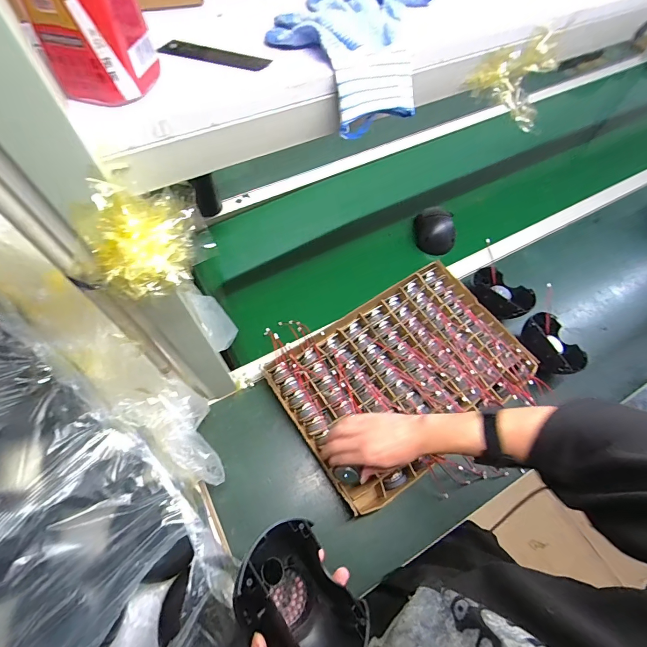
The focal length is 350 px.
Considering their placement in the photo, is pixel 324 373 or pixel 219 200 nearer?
pixel 324 373

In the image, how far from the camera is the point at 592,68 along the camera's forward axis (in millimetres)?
1307

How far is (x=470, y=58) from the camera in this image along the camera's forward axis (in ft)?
1.216

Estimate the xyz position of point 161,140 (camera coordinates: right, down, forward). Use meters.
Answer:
(-0.128, -0.145, 0.275)

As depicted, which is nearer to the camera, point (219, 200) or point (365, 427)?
point (365, 427)

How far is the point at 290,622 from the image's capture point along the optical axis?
1.136 ft

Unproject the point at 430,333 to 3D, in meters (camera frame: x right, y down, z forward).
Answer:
(0.217, 0.020, 0.701)

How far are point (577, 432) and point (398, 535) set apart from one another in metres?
0.372

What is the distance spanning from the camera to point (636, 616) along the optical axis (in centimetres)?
22.7

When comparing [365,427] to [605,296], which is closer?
[365,427]

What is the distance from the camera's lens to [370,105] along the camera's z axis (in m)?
0.320

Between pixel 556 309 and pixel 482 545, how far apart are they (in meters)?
0.548

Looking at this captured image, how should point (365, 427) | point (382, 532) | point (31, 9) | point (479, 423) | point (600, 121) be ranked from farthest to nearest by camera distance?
point (600, 121) → point (382, 532) → point (365, 427) → point (479, 423) → point (31, 9)

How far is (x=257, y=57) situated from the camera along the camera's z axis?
30.8cm

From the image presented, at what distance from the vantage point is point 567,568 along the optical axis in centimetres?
97.6

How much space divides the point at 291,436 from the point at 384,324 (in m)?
0.285

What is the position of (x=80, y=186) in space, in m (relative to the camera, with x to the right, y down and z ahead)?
(-0.161, -0.091, 0.230)

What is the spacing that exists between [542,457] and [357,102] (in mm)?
415

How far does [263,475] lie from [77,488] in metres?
0.282

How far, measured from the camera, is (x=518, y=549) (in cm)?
125.2

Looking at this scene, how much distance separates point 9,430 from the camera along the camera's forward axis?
1.503 ft

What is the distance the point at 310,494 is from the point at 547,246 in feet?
3.102

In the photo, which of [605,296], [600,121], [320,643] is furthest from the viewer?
[600,121]
